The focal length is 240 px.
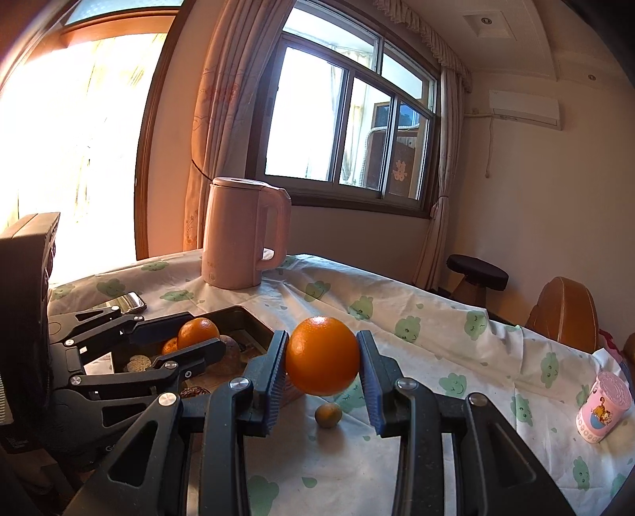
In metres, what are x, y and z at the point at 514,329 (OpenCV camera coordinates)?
(0.355, 0.102, 0.333)

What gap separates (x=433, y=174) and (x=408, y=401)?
2458 mm

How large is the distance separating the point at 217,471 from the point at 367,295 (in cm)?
41.8

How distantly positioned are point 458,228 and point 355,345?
2629 mm

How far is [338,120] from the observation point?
4.464 ft

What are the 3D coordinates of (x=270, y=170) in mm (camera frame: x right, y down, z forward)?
(-279, -576, 1264)

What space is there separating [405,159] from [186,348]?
7.397 feet

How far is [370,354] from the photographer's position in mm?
95

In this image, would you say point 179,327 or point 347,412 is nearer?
point 179,327

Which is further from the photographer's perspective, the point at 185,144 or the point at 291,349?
the point at 185,144

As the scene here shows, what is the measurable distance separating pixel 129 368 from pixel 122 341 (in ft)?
0.349

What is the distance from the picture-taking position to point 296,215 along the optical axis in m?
1.357

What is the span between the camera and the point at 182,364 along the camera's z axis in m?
0.124

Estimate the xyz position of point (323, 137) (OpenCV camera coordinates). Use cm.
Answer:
(2.2, -87.1, 138.6)

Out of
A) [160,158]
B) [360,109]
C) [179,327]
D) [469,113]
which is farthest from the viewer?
[469,113]

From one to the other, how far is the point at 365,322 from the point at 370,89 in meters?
1.824

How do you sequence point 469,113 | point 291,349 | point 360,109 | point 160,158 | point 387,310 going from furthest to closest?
point 469,113 → point 360,109 → point 160,158 → point 387,310 → point 291,349

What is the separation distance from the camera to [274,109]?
1.115 meters

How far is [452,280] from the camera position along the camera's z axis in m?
2.254

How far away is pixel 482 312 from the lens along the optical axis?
1.211 ft

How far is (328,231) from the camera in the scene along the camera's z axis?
153.3cm

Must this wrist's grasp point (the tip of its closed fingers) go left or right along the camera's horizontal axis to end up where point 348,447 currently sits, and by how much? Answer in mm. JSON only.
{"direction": "right", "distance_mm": 26}

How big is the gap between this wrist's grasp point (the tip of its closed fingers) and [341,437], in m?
0.149

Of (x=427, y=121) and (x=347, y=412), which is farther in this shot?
(x=427, y=121)

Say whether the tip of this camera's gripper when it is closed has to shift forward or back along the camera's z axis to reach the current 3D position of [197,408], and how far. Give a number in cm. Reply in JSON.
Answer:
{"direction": "back", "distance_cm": 6.2}

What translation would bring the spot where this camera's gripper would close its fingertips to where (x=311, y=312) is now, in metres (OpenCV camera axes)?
(-0.016, 0.031, 0.288)

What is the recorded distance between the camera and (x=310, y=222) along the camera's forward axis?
142.9cm
